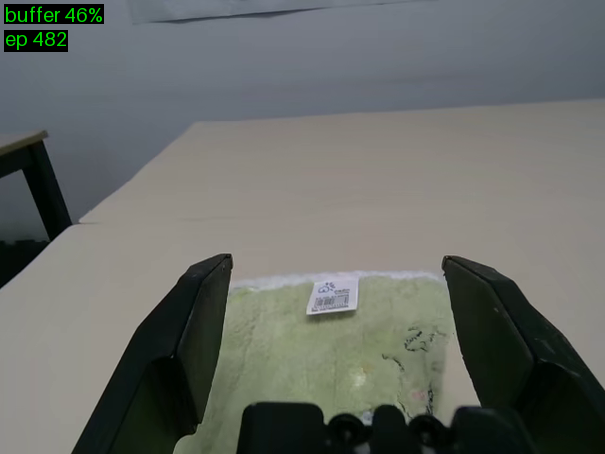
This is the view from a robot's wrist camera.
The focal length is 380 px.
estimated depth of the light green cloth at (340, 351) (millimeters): 166
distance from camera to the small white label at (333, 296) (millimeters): 195
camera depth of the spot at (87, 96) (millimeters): 1052
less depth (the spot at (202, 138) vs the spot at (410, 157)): spot at (410, 157)
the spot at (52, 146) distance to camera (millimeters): 1135
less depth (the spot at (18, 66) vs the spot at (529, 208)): spot at (529, 208)
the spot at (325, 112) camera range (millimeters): 1020
